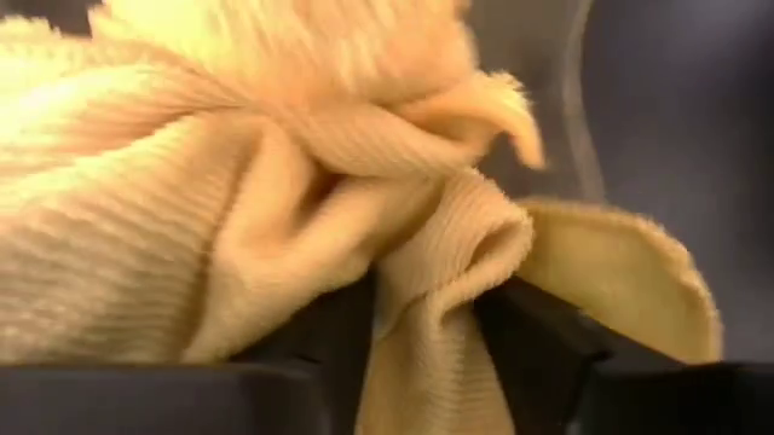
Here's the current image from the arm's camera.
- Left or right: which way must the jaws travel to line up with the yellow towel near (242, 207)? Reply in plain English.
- With the gripper as reference, the yellow towel near (242, 207) sits to the left.
